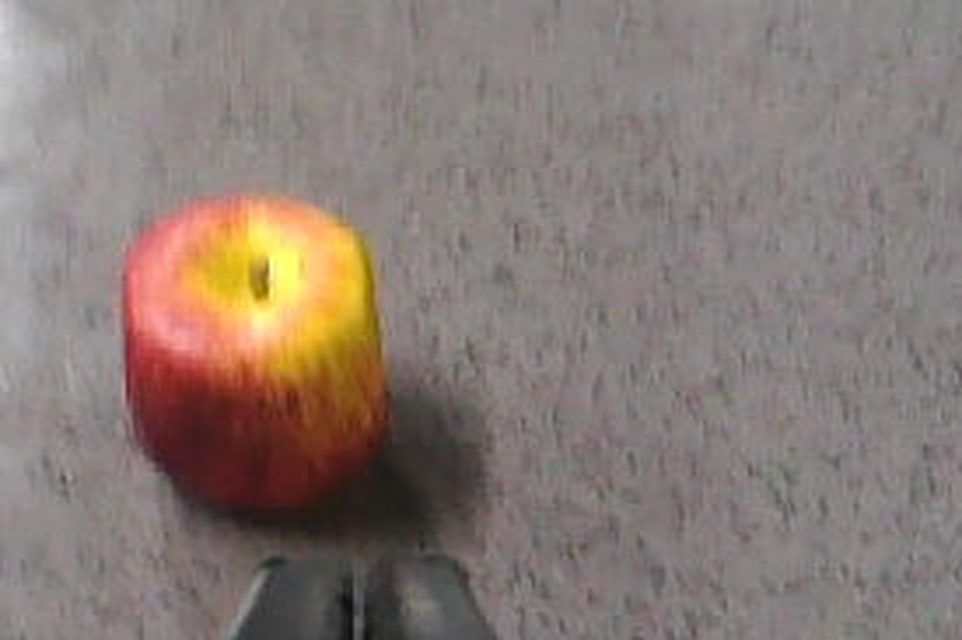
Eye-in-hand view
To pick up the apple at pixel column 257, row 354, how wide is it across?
Somewhere near 6.2 centimetres.
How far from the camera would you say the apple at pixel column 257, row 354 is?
Maybe 40.1 centimetres.
